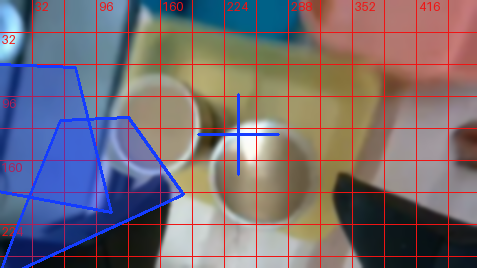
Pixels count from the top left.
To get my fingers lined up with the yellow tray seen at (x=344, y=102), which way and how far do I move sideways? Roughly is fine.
10 cm right
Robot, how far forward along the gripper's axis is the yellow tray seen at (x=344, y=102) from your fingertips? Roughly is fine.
around 14 cm
